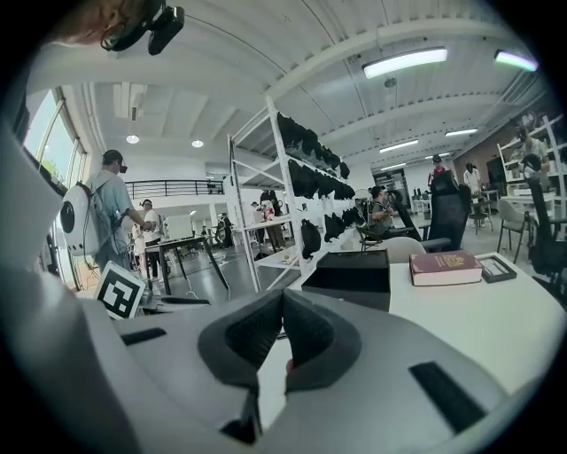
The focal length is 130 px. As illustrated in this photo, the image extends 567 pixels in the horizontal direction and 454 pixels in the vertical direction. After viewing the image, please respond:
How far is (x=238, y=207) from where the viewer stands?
46.75 inches

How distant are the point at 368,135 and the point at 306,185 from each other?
355.8 cm

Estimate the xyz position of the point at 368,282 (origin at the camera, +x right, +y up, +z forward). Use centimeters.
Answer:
(26.4, -17.9, 35.7)

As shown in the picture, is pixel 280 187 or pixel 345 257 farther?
pixel 280 187

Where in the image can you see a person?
(113,200)

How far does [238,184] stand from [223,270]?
1976mm

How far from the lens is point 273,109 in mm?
818

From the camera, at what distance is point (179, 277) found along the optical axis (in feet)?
7.220

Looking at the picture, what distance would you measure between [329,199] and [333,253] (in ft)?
3.222

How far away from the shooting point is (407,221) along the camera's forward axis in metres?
1.042

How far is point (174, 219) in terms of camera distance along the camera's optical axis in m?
1.203

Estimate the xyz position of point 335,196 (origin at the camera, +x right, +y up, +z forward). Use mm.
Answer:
(623, 343, 1523)

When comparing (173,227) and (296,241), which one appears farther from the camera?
(173,227)

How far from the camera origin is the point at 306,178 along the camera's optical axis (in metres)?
0.844

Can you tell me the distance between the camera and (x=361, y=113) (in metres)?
2.048

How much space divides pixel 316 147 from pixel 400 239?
1112mm

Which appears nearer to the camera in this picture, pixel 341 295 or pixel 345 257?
pixel 341 295

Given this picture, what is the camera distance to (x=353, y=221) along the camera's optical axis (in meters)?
1.908
